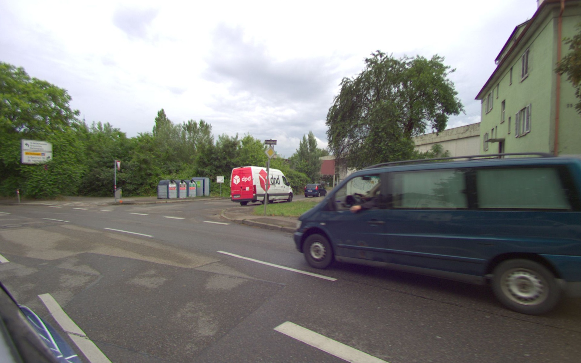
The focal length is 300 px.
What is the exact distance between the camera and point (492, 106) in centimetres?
2236

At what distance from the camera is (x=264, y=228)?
1043cm

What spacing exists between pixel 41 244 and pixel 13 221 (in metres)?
6.91

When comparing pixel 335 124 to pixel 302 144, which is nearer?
pixel 335 124

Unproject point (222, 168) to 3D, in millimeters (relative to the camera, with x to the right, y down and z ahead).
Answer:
(-7324, -1286, 34809)

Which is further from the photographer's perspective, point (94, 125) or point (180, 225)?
point (94, 125)

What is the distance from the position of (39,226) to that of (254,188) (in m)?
11.0

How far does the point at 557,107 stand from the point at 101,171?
40.0m

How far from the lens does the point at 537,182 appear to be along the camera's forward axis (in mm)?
3496

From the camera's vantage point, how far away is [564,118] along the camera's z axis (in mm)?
12124

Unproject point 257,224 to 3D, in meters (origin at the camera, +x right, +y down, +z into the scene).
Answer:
(-1.01, 1.53, 10.85)

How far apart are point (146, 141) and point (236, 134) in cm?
1305

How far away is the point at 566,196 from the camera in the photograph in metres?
3.33

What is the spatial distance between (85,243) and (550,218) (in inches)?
359

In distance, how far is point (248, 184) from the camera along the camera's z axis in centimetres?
1952

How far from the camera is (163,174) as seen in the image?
3404 centimetres

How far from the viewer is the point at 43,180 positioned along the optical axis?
24.0 meters

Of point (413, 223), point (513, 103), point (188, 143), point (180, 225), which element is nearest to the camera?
point (413, 223)

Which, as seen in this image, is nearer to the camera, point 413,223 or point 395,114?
point 413,223

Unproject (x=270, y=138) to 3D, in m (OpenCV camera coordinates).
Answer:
(-0.67, -1.72, 12.90)

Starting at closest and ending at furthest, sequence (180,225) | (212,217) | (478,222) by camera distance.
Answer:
1. (478,222)
2. (180,225)
3. (212,217)

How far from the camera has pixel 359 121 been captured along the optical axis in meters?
15.7

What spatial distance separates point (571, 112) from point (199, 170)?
30.4 meters
